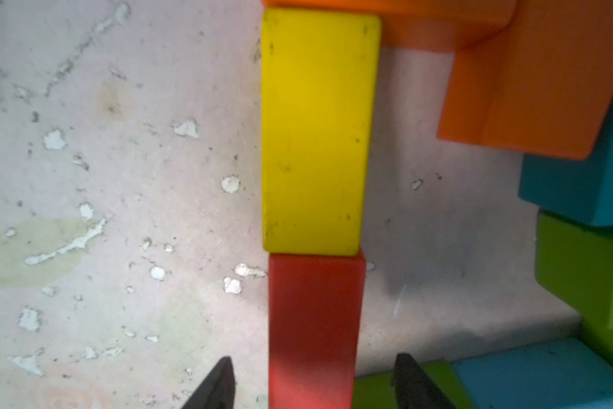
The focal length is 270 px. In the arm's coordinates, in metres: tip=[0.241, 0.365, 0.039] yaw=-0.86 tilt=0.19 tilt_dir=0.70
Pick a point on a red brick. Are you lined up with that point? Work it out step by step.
Red brick: at (313, 338)
Going straight down, the gripper lands at: (308, 363)
Offset right in the image ≈ 0.001 m
Offset up in the image ≈ 0.014 m
Image right, in the arm's axes = (cos(yaw), sin(yaw)) = (cos(-0.86), sin(-0.86)) = (0.652, -0.758)
Image up, in the arm's axes = (-sin(yaw), cos(yaw)) = (0.758, 0.652)
Move = offset right · image right + offset up · image up = 0.001 · (0.652, -0.758) + 0.014 · (0.758, 0.652) = (0.011, 0.008) m
Target = tip + move = (0.241, 0.365) + (0.011, 0.008) = (0.252, 0.373) m
Distance to move = √(0.011² + 0.008²) = 0.014 m
Lined up (within 0.02 m)? 0.014 < 0.02, so yes
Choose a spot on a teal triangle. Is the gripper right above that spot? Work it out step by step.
Teal triangle: at (608, 170)
Going straight down, the gripper lands at: (308, 363)
Offset right in the image ≈ 0.080 m
Offset up in the image ≈ 0.065 m
Image right, in the arm's axes = (cos(yaw), sin(yaw)) = (cos(-0.86), sin(-0.86)) = (0.652, -0.758)
Image up, in the arm's axes = (-sin(yaw), cos(yaw)) = (0.758, 0.652)
Move = offset right · image right + offset up · image up = 0.080 · (0.652, -0.758) + 0.065 · (0.758, 0.652) = (0.101, -0.018) m
Target = tip + move = (0.241, 0.365) + (0.101, -0.018) = (0.342, 0.347) m
Distance to move = √(0.101² + (-0.018)²) = 0.103 m
Lined up (within 0.02 m)? 0.103 ≥ 0.02, so no
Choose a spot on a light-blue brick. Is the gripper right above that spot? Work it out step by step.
Light-blue brick: at (546, 388)
Going straight down, the gripper lands at: (308, 363)
Offset right in the image ≈ 0.093 m
Offset up in the image ≈ -0.017 m
Image right, in the arm's axes = (cos(yaw), sin(yaw)) = (cos(-0.86), sin(-0.86)) = (0.652, -0.758)
Image up, in the arm's axes = (-sin(yaw), cos(yaw)) = (0.758, 0.652)
Move = offset right · image right + offset up · image up = 0.093 · (0.652, -0.758) + (-0.017) · (0.758, 0.652) = (0.048, -0.082) m
Target = tip + move = (0.241, 0.365) + (0.048, -0.082) = (0.289, 0.283) m
Distance to move = √(0.048² + (-0.082)²) = 0.095 m
Lined up (within 0.02 m)? 0.095 ≥ 0.02, so no
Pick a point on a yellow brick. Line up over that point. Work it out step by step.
Yellow brick: at (316, 128)
Going straight down, the gripper lands at: (308, 363)
Offset right in the image ≈ 0.002 m
Offset up in the image ≈ 0.074 m
Image right, in the arm's axes = (cos(yaw), sin(yaw)) = (cos(-0.86), sin(-0.86)) = (0.652, -0.758)
Image up, in the arm's axes = (-sin(yaw), cos(yaw)) = (0.758, 0.652)
Move = offset right · image right + offset up · image up = 0.002 · (0.652, -0.758) + 0.074 · (0.758, 0.652) = (0.057, 0.047) m
Target = tip + move = (0.241, 0.365) + (0.057, 0.047) = (0.298, 0.412) m
Distance to move = √(0.057² + 0.047²) = 0.074 m
Lined up before moving (within 0.02 m)? 0.074 ≥ 0.02, so no
